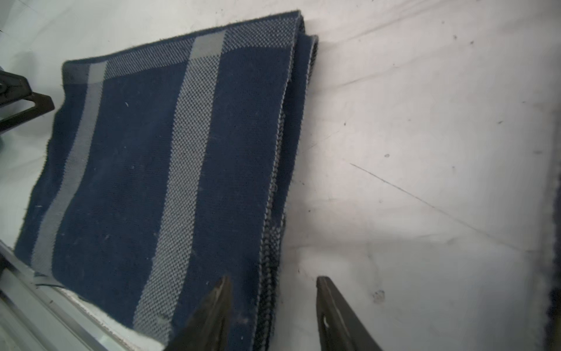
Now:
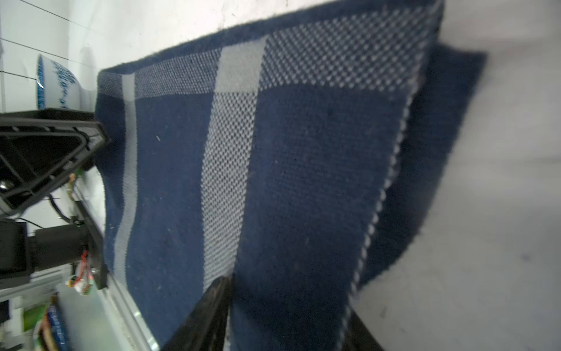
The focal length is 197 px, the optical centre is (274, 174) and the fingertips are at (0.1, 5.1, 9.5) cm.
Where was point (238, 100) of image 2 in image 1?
[207, 60]
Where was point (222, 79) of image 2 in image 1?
[196, 52]
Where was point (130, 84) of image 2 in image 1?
[100, 70]
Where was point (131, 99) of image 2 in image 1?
[98, 81]
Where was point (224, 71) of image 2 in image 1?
[197, 47]
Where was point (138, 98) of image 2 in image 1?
[108, 78]
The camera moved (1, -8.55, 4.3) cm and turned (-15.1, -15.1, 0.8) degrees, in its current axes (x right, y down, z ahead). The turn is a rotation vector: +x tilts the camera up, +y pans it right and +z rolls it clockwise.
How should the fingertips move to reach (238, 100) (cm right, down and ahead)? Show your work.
Same point in image 1: (207, 60)
Lens distortion: small, but non-square pixels can throw off triangulation
Estimated depth ≈ 8.8 cm
Right of the camera ≈ -1.6 cm
Down from the camera ≈ -3.1 cm
From the fingertips = (right, down, depth) - fingertips = (-1.6, -3.1, 8.8) - (0.1, 5.1, 9.5) = (-1.7, -8.2, -0.7) cm
Between the fingers? no
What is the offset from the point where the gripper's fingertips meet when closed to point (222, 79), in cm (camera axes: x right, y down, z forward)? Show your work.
Same point in image 1: (196, 52)
Lens distortion: small, but non-square pixels can throw off triangulation
Estimated depth ≈ 9.4 cm
Right of the camera ≈ -2.5 cm
Down from the camera ≈ -4.2 cm
From the fingertips = (right, down, depth) - fingertips = (-2.5, -4.2, 9.4) - (0.1, 5.1, 9.5) = (-2.6, -9.3, -0.1) cm
Between the fingers? no
